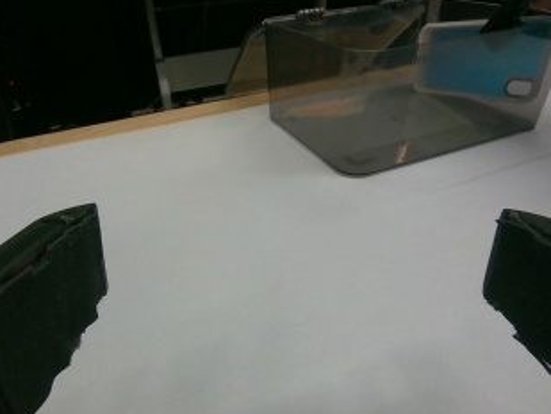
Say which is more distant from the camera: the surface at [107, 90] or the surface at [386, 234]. The surface at [107, 90]
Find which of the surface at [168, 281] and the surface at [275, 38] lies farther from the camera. The surface at [275, 38]
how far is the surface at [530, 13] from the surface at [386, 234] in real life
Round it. 24 cm
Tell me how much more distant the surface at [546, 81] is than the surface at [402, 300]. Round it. 14 cm
